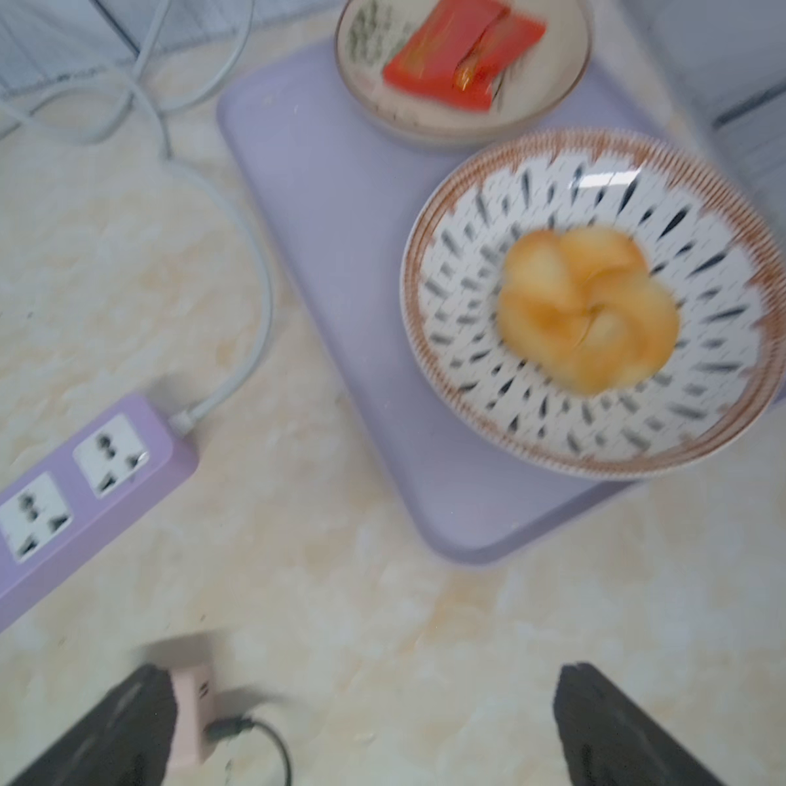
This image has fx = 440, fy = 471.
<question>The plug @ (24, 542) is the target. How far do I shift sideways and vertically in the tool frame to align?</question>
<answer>left by 17.6 centimetres, down by 7.1 centimetres</answer>
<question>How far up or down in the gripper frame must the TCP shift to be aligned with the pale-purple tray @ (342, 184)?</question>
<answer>up by 7.9 centimetres</answer>
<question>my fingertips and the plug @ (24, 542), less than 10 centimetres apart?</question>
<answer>nope</answer>
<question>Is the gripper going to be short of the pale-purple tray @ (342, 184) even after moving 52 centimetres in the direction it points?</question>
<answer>nope</answer>
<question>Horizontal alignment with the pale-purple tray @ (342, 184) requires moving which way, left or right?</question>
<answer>left</answer>
